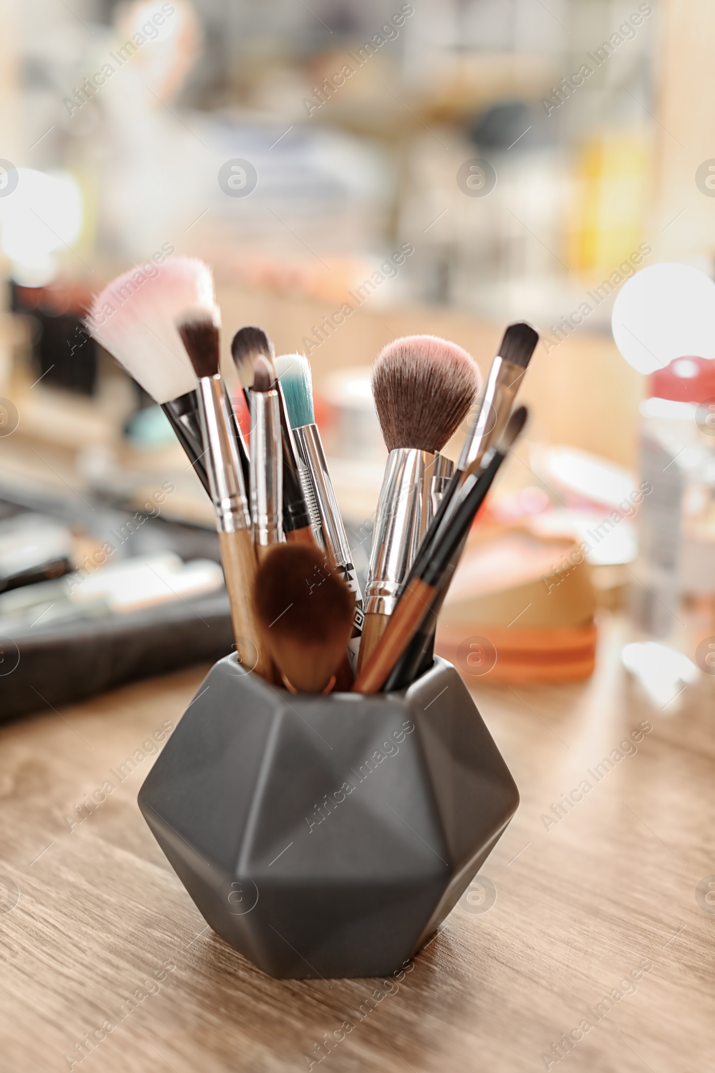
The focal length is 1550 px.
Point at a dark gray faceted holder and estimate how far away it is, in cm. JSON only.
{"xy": [328, 818], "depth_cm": 44.3}
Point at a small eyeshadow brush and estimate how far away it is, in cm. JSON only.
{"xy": [291, 462], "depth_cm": 47.4}
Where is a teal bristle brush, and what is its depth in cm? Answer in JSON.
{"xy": [318, 476], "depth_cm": 48.5}
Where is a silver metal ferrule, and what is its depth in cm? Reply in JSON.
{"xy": [399, 525], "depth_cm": 47.7}
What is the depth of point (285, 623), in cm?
43.5
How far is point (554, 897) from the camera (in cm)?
51.6
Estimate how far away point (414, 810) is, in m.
0.445
